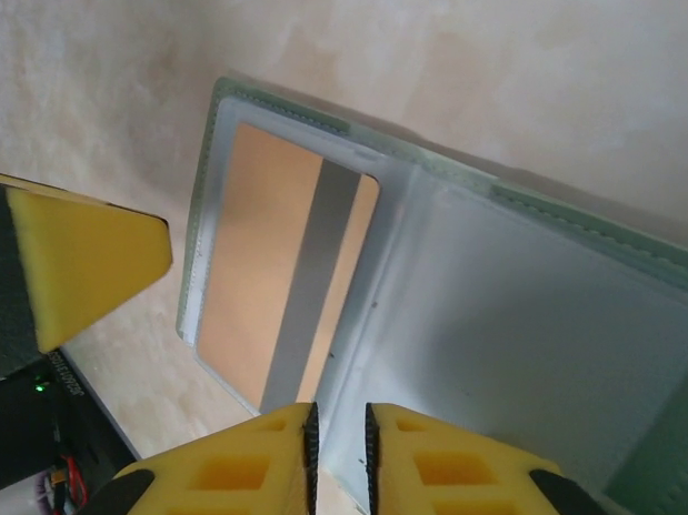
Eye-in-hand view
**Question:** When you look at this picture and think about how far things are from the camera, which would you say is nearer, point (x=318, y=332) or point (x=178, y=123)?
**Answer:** point (x=318, y=332)

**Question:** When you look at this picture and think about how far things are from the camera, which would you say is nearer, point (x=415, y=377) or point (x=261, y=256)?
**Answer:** point (x=415, y=377)

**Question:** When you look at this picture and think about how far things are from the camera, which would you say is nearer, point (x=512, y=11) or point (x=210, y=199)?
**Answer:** point (x=512, y=11)

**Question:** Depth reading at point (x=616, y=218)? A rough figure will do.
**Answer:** around 85 mm

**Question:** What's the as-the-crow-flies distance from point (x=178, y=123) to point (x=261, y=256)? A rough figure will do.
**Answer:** around 74 mm

